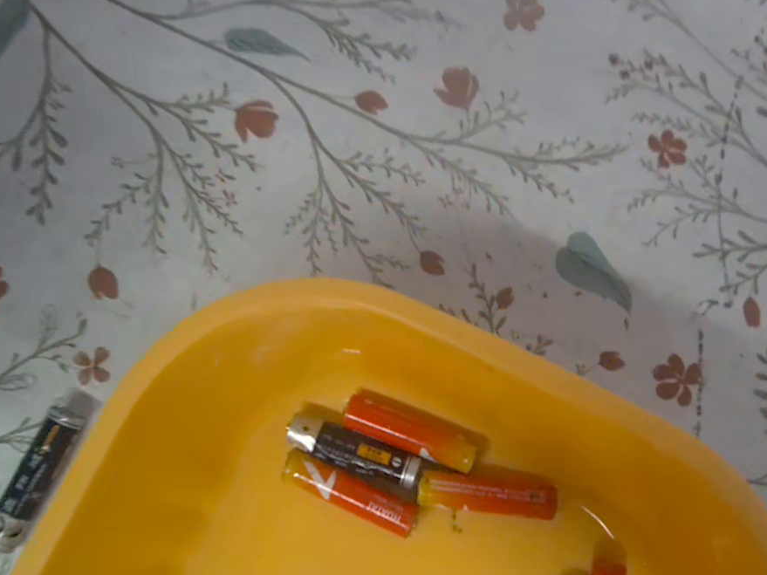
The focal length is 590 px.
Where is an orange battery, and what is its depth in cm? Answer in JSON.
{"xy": [316, 476], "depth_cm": 17.9}
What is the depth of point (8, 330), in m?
0.197
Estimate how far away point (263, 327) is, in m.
0.144
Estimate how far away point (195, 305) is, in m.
0.203
